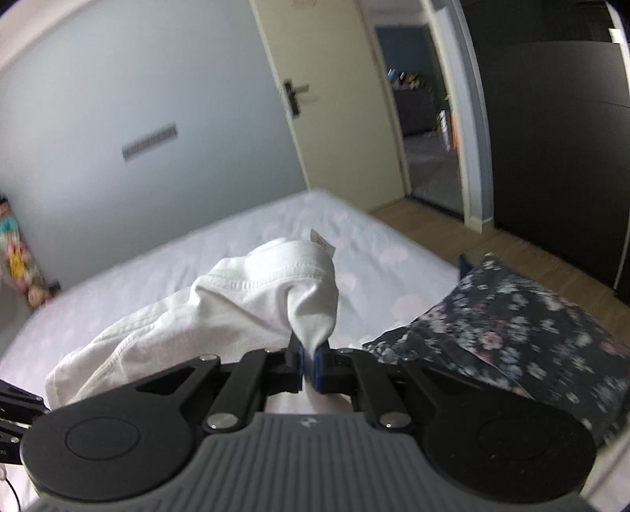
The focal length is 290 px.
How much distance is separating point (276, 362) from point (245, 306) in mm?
58

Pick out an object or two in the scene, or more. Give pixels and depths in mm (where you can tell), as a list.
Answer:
- cream door [327,91]: 1637 mm
- small label [321,241]
- white garment [236,303]: 150 mm
- bed [197,252]: 1002 mm
- dark floral cloth [508,331]: 230 mm

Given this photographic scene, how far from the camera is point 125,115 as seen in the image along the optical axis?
1.429m

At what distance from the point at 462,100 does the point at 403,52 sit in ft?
7.747

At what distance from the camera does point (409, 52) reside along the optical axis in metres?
2.718

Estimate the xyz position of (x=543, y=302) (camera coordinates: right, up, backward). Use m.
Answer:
(0.241, -0.038, -0.238)

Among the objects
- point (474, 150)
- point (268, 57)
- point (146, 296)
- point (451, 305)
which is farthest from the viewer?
point (268, 57)

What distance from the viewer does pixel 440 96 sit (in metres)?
2.874

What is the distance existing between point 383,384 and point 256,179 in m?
1.894

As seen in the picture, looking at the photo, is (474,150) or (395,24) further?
(395,24)

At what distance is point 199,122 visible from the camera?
159.7cm

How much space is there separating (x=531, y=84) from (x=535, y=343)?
1159 millimetres

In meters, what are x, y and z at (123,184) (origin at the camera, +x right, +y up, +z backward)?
(-1.251, 0.537, -1.607)

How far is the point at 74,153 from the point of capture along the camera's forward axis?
1399mm

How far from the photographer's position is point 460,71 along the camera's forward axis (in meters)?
1.044

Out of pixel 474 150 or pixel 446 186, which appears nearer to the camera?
pixel 474 150

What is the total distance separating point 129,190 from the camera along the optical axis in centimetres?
163.2

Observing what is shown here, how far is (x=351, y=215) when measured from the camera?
0.924 metres
